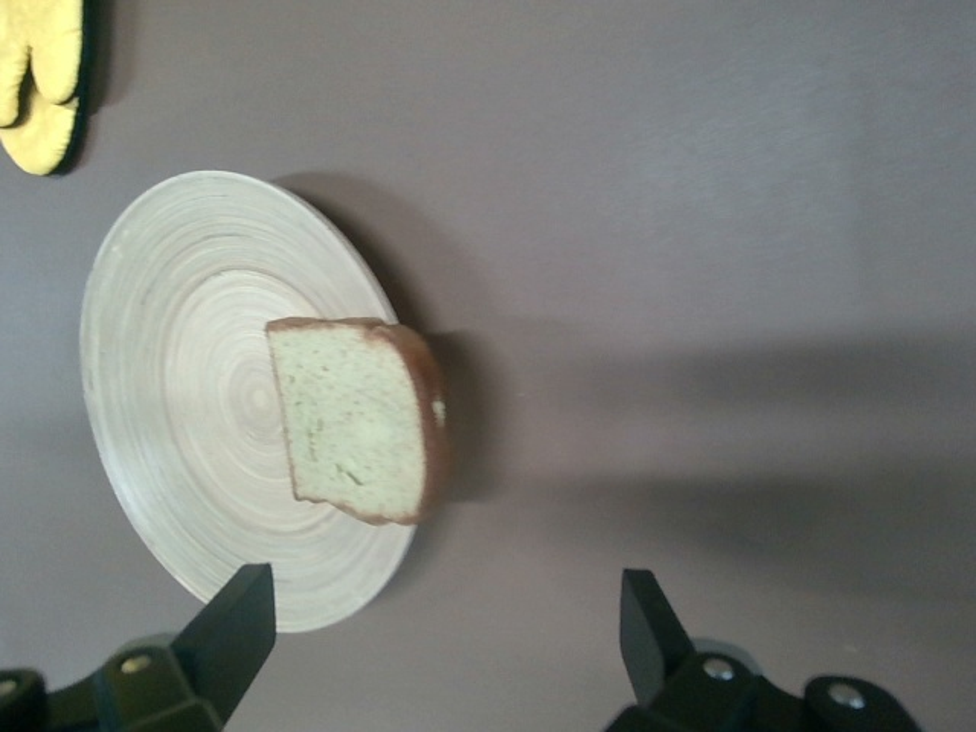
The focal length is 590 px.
How far is the bread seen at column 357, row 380 from the closed-fingertip point along each camera axis (x forward, y right, z up)? Report x, y, z in m, measured from the fingertips. -> (0.143, -0.059, 0.053)
